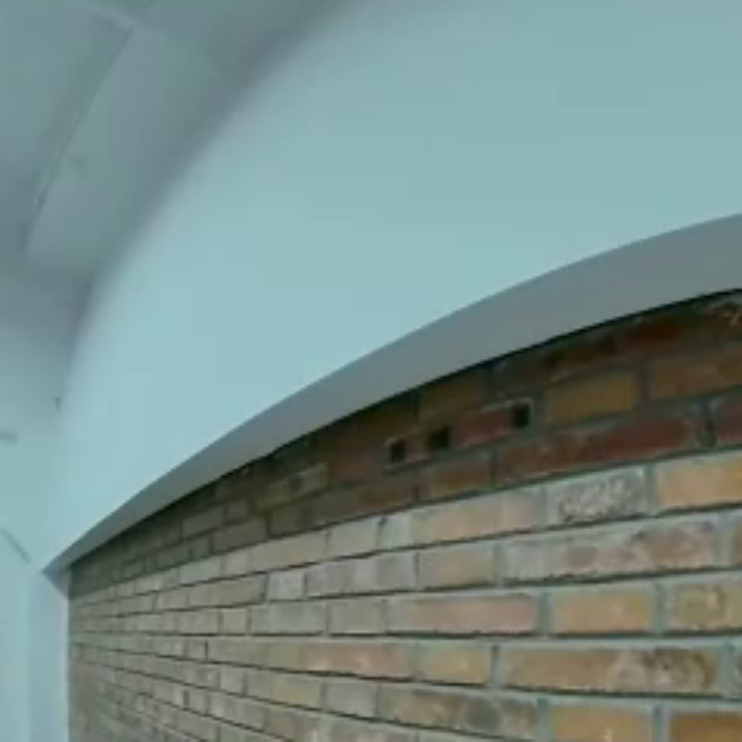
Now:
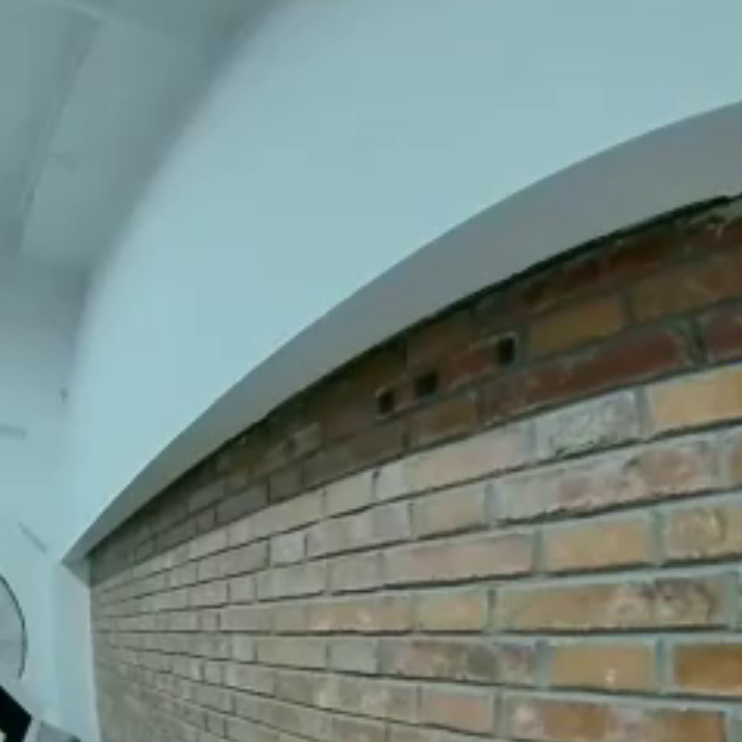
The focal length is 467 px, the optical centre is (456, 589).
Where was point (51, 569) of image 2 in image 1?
[31, 578]
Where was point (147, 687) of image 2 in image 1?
[125, 708]
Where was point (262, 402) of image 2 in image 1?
[270, 439]
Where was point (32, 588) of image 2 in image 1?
[10, 596]
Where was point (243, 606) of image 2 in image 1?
[235, 638]
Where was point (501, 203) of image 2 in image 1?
[534, 280]
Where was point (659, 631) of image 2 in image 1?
[657, 697]
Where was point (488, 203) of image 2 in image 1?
[522, 279]
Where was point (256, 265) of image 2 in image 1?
[274, 303]
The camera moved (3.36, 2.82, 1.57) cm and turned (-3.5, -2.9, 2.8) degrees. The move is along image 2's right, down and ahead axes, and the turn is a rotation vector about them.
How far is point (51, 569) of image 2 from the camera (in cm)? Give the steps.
Same point in image 1: (31, 578)
Lens distortion: too large to triangulate
Estimated depth ≈ 184.2 cm
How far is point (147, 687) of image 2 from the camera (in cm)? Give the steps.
Same point in image 1: (125, 708)
Lens distortion: too large to triangulate
Estimated depth ≈ 129.4 cm
